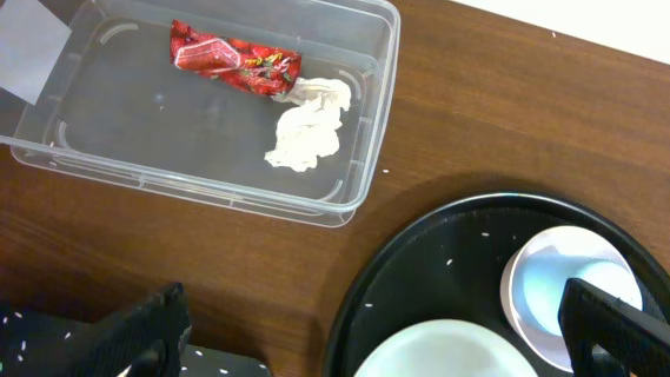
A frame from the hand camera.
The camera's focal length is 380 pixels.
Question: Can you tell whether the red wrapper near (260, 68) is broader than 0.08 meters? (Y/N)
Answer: N.

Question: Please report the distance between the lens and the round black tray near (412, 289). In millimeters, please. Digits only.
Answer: 359

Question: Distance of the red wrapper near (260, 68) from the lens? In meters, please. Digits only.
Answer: 0.381

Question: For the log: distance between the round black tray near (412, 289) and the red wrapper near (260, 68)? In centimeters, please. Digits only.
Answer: 26.1

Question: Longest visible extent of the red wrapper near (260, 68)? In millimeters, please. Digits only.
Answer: 133

